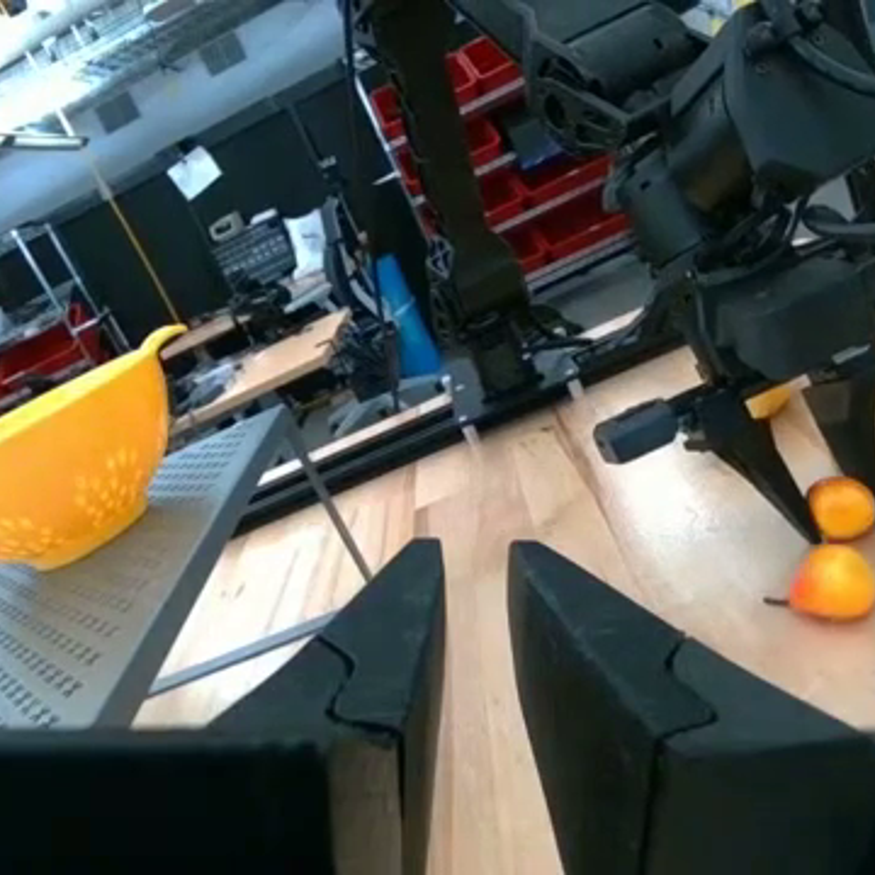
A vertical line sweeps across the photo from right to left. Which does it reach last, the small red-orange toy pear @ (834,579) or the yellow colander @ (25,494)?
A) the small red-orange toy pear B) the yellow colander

B

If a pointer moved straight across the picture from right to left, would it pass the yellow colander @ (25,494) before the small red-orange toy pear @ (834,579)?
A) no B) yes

A

